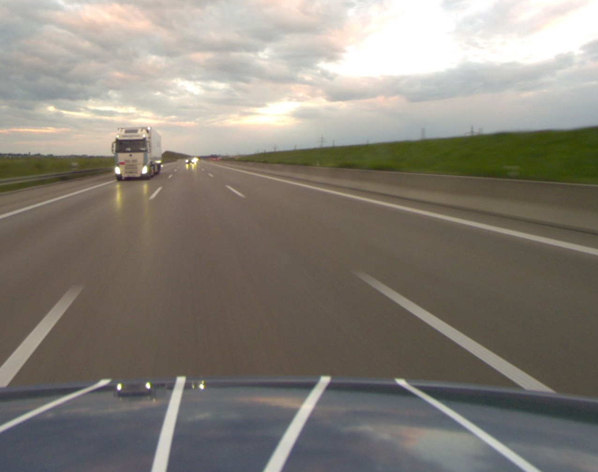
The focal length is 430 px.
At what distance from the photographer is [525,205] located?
10.5m

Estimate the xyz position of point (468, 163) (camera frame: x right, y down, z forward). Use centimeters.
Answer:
(1638, -789, 4994)

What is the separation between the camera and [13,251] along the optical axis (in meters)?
6.99

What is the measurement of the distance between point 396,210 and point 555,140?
36.5 m

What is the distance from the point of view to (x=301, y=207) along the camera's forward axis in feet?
45.2

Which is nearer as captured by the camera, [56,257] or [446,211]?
[56,257]

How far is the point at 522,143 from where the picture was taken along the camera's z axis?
1852 inches

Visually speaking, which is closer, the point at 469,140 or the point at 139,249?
the point at 139,249

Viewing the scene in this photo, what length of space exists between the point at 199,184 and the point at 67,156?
23887 millimetres

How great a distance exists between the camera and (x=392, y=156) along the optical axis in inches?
2644

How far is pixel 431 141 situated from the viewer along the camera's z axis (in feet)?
209

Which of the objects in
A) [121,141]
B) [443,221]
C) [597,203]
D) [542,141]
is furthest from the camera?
[542,141]

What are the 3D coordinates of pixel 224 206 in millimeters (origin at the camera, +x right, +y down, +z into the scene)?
(-2517, -914, 13894)

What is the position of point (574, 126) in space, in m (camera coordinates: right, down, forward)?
(23.30, -10.19, 45.05)

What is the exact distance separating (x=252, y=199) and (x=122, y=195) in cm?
608

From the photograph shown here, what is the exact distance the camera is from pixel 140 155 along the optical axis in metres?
28.3

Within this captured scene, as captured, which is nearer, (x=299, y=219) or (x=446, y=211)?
(x=299, y=219)

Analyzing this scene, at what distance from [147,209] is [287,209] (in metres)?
4.48

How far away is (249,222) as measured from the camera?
429 inches

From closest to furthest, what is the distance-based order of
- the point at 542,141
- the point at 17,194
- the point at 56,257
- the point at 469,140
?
the point at 56,257 < the point at 17,194 < the point at 542,141 < the point at 469,140

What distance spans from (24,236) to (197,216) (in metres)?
4.67

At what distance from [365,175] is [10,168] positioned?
74.2 ft

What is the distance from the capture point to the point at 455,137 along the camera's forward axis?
59822 millimetres
